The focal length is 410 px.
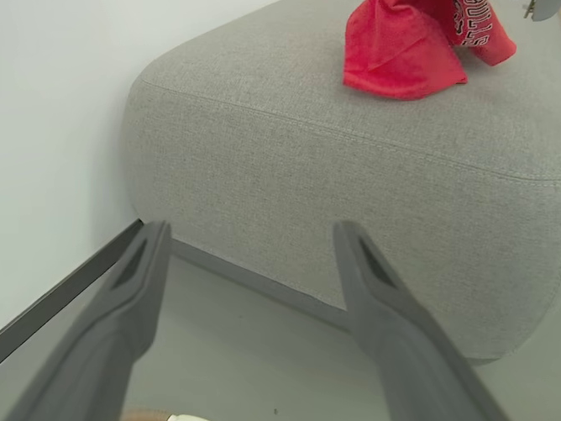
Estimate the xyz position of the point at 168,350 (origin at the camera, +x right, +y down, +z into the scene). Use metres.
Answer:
(-0.156, 0.195, 0.584)

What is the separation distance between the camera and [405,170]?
1.302 feet

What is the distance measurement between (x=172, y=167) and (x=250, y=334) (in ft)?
0.880

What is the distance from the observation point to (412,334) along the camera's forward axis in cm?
7.9

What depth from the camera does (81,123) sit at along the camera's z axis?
538mm

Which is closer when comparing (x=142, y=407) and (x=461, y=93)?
(x=461, y=93)

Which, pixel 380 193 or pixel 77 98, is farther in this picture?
pixel 77 98

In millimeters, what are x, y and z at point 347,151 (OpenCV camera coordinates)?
(67, -59, 414)

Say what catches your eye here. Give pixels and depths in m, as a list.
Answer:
- grey seat [360, 137]: 0.410 m

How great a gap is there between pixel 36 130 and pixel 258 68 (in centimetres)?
28.2

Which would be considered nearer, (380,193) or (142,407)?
(380,193)

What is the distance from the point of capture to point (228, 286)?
680mm

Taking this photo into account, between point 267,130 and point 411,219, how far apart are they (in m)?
0.173

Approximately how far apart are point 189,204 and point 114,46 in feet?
0.792

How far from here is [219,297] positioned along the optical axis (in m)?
0.663

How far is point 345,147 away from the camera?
0.414 meters

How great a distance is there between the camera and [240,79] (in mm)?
468

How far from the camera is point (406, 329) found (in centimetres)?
8.0
